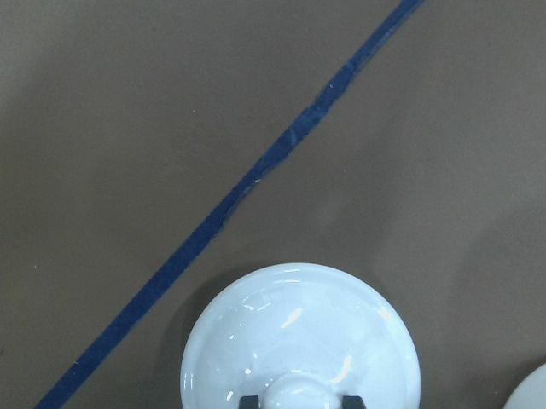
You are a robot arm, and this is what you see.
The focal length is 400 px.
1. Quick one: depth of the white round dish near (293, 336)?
173 millimeters
